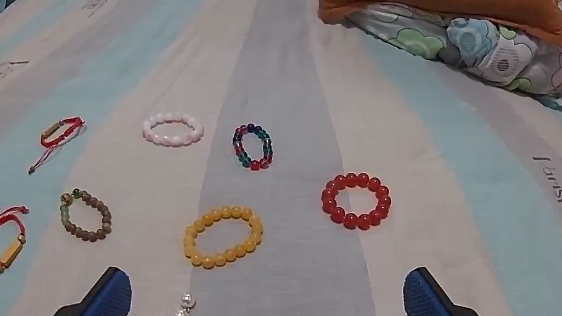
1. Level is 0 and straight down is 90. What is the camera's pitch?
38 deg
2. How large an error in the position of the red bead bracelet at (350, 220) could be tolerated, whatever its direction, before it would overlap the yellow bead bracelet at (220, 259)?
6.7 centimetres
